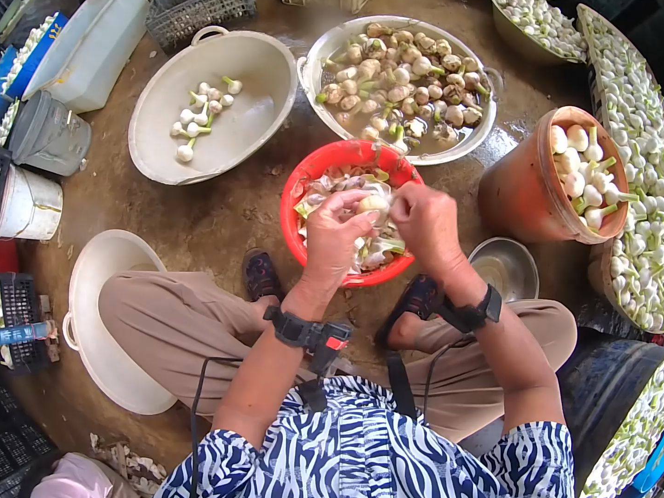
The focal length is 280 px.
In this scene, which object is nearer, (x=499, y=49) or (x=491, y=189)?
(x=491, y=189)

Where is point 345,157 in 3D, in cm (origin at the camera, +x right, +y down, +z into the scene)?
(2.8, -18.9, 56.2)

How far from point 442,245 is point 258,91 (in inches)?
31.77

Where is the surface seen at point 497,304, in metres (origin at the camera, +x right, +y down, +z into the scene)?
(0.202, 0.068, 0.300)

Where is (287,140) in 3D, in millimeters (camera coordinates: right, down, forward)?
(-136, -325, 801)

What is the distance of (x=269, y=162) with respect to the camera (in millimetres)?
796

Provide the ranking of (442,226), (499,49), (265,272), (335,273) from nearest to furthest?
1. (442,226)
2. (335,273)
3. (265,272)
4. (499,49)

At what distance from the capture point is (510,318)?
298mm

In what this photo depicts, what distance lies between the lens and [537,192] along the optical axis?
463 millimetres

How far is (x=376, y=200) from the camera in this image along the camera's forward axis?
34.7cm

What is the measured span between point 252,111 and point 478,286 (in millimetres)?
811

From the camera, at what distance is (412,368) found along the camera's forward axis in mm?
466

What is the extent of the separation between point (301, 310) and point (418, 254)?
154 millimetres

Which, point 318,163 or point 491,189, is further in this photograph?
point 491,189

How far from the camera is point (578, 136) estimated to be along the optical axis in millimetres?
448

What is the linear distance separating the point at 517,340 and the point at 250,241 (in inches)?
26.64

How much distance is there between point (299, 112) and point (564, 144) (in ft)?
2.41

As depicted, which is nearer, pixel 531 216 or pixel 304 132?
pixel 531 216

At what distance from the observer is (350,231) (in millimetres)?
332

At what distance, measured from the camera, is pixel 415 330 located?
609 mm

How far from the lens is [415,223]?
1.012 feet

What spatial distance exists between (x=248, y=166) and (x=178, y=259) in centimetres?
34.7

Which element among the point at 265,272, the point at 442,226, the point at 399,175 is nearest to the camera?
the point at 442,226
